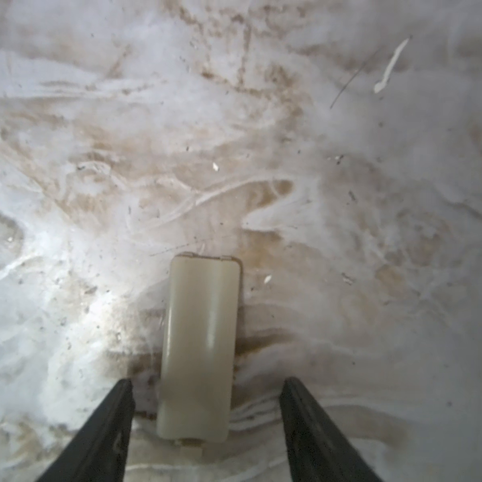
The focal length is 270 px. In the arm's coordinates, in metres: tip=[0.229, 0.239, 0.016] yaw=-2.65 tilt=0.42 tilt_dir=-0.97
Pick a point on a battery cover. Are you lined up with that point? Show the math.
Battery cover: pixel (198, 333)
Spot straight below the gripper: (204, 392)
Offset right in the picture ≈ -0.002 m
Offset up in the picture ≈ 0.019 m
Picture right, in the arm's axes = (cos(yaw), sin(yaw)) = (cos(-2.65), sin(-2.65)) = (-0.882, -0.472)
Picture up, in the arm's axes = (-sin(yaw), cos(yaw)) = (0.472, -0.882)
Move = offset right · picture right + offset up · picture up = -0.002 · (-0.882, -0.472) + 0.019 · (0.472, -0.882) = (0.011, -0.016) m
New position = tip + move = (0.229, 0.239) + (0.011, -0.016) = (0.240, 0.223) m
Length of the move = √(0.011² + (-0.016)²) = 0.019 m
Lined up (within 0.02 m)? 0.019 < 0.02, so yes
